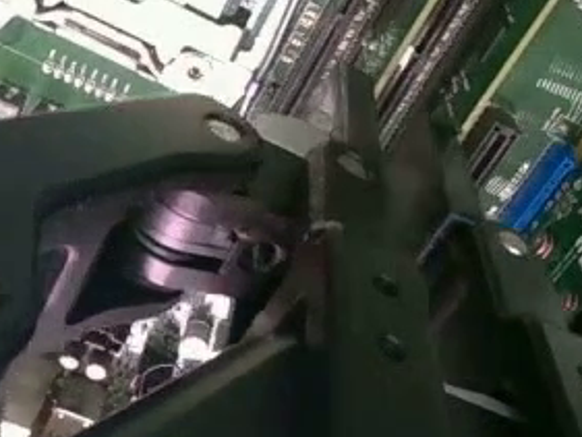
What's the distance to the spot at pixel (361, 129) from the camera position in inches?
6 in
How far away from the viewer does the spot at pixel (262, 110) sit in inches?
8 in
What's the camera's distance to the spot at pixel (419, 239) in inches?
5 in
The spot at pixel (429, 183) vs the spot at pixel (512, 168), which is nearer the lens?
The spot at pixel (429, 183)
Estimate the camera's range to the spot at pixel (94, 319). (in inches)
4 in
